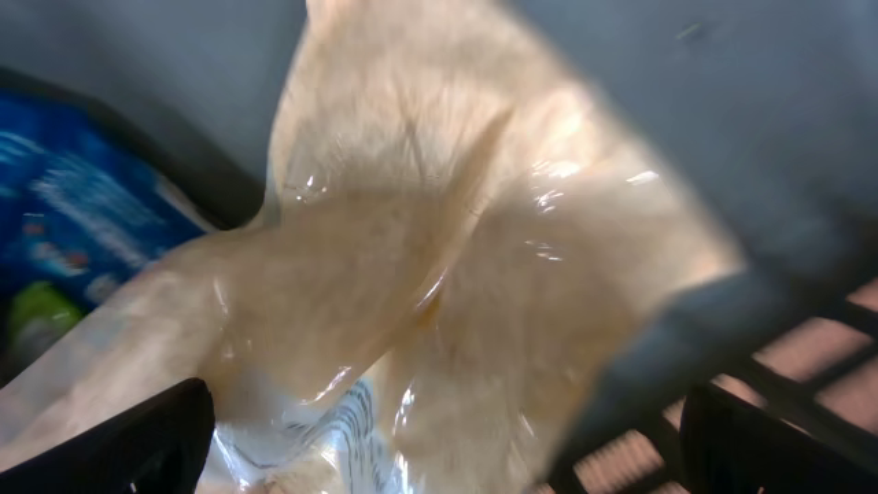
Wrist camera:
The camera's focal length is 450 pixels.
hand-cam up/down offset from the tool axis to the green packet at x=44, y=314 = Up 0.5 centimetres.
the green packet at x=44, y=314 left or right of hand = Left.
offset from gripper axis to the blue packet at x=96, y=217 = Left 8.8 centimetres; up 2.9 centimetres.
